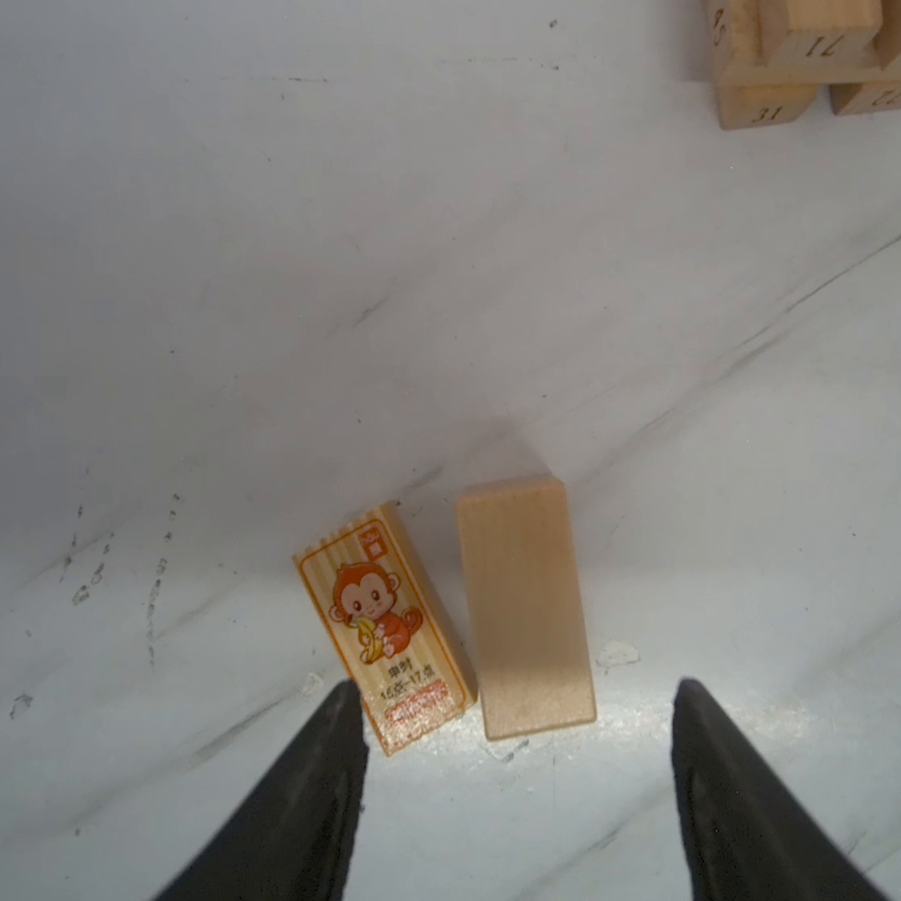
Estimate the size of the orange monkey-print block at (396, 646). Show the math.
Physical size ~ 5.9 cm
Opposite edges: (341, 529), (435, 727)
Apparent size = sqrt((435 - 341)**2 + (727 - 529)**2) = 219 px
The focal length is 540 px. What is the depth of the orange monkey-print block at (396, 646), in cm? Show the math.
Depth = focal length * physical size / apparent size = 540 * 5.9 / 219 = 14.5 cm
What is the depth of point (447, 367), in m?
0.171
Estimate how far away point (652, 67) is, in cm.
17.7
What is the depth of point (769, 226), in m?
0.176
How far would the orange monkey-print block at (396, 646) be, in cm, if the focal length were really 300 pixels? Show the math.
Depth = focal length * physical size / apparent size = 300 * 5.9 / 219 = 8.1 cm
